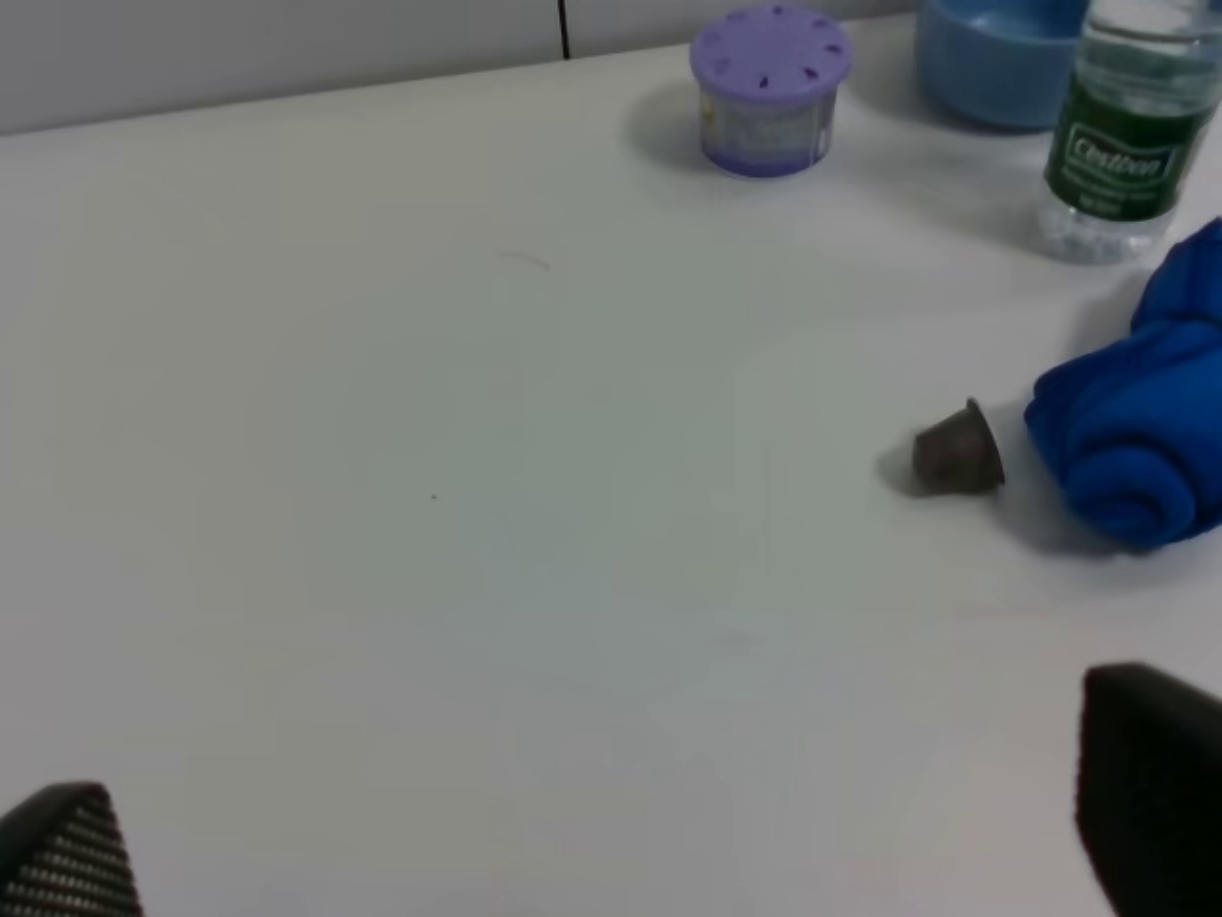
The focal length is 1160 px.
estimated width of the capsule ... 3.3 centimetres
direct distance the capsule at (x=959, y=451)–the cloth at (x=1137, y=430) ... 6.1 centimetres
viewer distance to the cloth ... 40.4 centimetres
